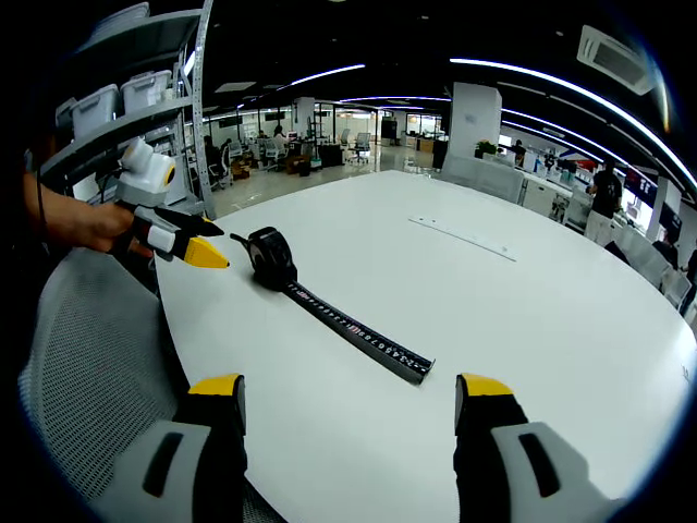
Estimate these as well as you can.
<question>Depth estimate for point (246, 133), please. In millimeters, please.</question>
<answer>4917 millimeters</answer>
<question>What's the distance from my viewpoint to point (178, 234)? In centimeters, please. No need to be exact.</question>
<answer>19 centimeters</answer>
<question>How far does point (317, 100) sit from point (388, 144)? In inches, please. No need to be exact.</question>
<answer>94 inches</answer>
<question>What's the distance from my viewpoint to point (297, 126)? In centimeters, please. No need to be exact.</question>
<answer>516 centimeters</answer>
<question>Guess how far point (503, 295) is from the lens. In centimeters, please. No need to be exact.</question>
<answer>33 centimeters</answer>
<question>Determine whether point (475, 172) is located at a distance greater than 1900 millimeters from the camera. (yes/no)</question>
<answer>no</answer>
